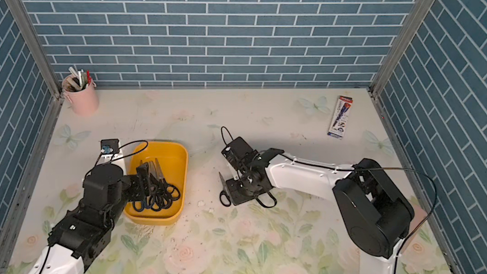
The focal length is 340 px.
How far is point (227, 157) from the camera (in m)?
0.804
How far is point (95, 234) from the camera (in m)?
0.562
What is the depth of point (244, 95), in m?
1.226
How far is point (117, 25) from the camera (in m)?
1.066
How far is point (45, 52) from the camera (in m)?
1.139
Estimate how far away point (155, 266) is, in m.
0.844
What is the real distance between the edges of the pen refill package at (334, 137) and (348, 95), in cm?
19.1
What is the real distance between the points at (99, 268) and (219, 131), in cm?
52.7
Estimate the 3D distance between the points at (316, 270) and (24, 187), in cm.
86.7
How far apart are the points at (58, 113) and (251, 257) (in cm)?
79.9
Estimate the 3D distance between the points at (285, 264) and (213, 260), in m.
0.182
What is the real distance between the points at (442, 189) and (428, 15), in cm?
50.7
